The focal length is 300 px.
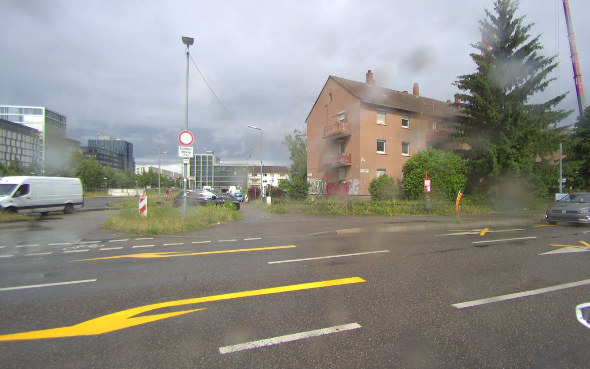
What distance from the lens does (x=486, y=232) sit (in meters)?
9.83

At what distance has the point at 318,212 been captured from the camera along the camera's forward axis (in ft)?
61.1

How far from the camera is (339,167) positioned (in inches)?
1202

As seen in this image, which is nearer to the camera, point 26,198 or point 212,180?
point 212,180

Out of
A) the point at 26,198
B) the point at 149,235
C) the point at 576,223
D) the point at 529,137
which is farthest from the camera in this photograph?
the point at 529,137

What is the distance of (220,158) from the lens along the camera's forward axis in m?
12.6

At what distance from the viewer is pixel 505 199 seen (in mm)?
20951

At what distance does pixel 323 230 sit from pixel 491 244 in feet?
15.2

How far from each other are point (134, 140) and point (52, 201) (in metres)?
14.6

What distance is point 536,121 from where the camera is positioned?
23.7m

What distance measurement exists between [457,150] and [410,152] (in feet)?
14.3

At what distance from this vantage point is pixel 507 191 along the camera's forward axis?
25956 millimetres

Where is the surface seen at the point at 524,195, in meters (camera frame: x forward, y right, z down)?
(24.22, 18.20, 0.66)

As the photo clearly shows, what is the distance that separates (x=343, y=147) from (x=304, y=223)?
63.6 feet

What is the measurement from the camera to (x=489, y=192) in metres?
25.1

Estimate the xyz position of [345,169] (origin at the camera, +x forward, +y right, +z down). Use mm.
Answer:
(29694, 4704, -1657)

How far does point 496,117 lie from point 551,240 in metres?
21.8

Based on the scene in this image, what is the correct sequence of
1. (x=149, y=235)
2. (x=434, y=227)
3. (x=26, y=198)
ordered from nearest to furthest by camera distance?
(x=149, y=235) → (x=434, y=227) → (x=26, y=198)

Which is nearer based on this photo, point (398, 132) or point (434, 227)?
point (434, 227)

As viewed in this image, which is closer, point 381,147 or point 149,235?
point 149,235

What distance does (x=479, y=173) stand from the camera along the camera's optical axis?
89.3ft

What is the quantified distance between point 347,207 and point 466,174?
53.6 ft

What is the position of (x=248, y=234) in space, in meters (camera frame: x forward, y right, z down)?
(9.57, -1.53, 1.44)
